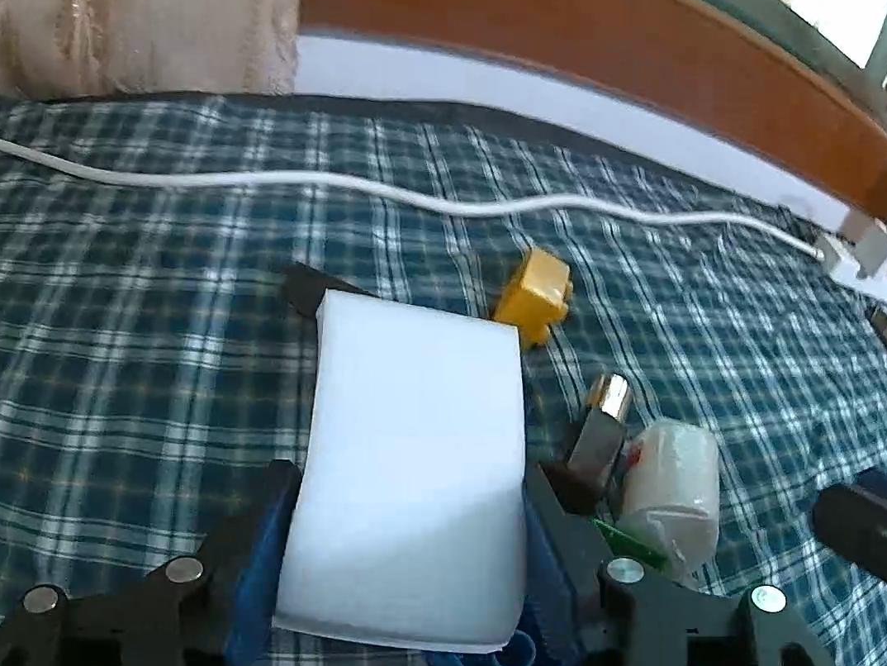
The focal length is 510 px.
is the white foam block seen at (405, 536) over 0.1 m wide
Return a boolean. false
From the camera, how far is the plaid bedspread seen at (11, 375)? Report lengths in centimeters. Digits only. 15.5
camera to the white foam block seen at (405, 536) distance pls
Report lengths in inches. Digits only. 3.9
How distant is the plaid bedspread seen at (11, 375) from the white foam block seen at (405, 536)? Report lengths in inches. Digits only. 6.5
